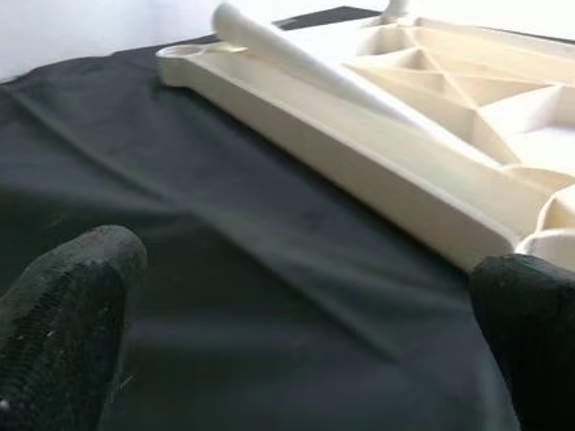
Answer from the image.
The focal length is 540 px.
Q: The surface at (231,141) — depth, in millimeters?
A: 441
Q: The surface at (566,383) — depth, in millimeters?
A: 75
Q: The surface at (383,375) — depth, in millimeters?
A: 234
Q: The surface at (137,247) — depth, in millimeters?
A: 98
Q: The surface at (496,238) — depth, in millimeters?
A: 237
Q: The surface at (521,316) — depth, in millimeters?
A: 86
